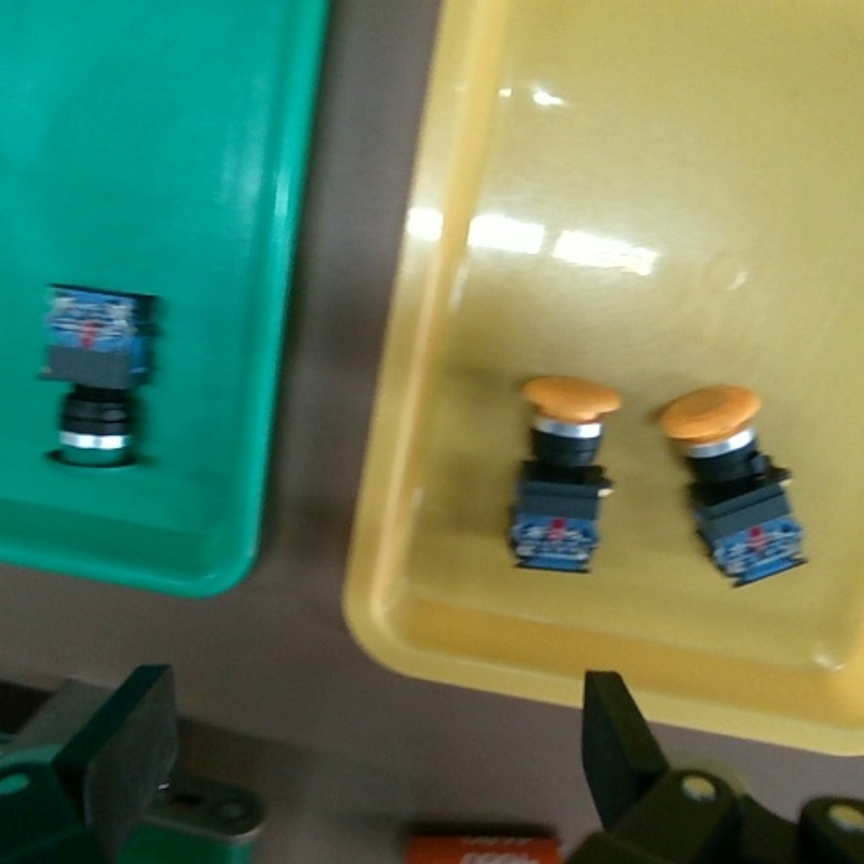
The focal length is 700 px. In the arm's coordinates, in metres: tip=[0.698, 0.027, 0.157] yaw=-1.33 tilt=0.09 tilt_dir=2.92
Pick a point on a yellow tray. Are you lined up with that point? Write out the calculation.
Yellow tray: at (675, 197)
Going straight down, the gripper lands at: (418, 498)
Error right in the picture ≈ 0.107 m
Error up in the picture ≈ 0.129 m
Picture right, in the arm's axes = (cos(yaw), sin(yaw)) = (cos(-1.33), sin(-1.33)) = (0.238, -0.971)
Picture up, in the arm's axes = (-sin(yaw), cos(yaw)) = (0.971, 0.238)
Move = error right × picture right + error up × picture up = 0.107 × (0.238, -0.971) + 0.129 × (0.971, 0.238) = (0.151, -0.073) m
Goal = tip + move = (0.698, 0.027) + (0.151, -0.073) = (0.849, -0.046) m
Length of the move = √(0.151² + (-0.073)²) = 0.168 m
Lined up (within 0.02 m)? 0.168 ≥ 0.02, so no
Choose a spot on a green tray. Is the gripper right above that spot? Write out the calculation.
Green tray: at (105, 143)
Going straight down, the gripper lands at: (418, 498)
Error right in the picture ≈ -0.129 m
Error up in the picture ≈ 0.154 m
Picture right, in the arm's axes = (cos(yaw), sin(yaw)) = (cos(-1.33), sin(-1.33)) = (0.238, -0.971)
Picture up, in the arm's axes = (-sin(yaw), cos(yaw)) = (0.971, 0.238)
Move = error right × picture right + error up × picture up = -0.129 × (0.238, -0.971) + 0.154 × (0.971, 0.238) = (0.119, 0.162) m
Goal = tip + move = (0.698, 0.027) + (0.119, 0.162) = (0.817, 0.189) m
Length of the move = √(0.119² + 0.162²) = 0.201 m
Lined up (within 0.02 m)? 0.201 ≥ 0.02, so no
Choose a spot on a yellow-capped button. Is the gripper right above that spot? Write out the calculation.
Yellow-capped button: at (708, 414)
Going straight down, the gripper lands at: (418, 498)
Error right in the picture ≈ 0.119 m
Error up in the picture ≈ 0.042 m
Picture right, in the arm's axes = (cos(yaw), sin(yaw)) = (cos(-1.33), sin(-1.33)) = (0.238, -0.971)
Picture up, in the arm's axes = (-sin(yaw), cos(yaw)) = (0.971, 0.238)
Move = error right × picture right + error up × picture up = 0.119 × (0.238, -0.971) + 0.042 × (0.971, 0.238) = (0.069, -0.106) m
Goal = tip + move = (0.698, 0.027) + (0.069, -0.106) = (0.767, -0.079) m
Length of the move = √(0.069² + (-0.106)²) = 0.126 m
Lined up (within 0.02 m)? 0.126 ≥ 0.02, so no
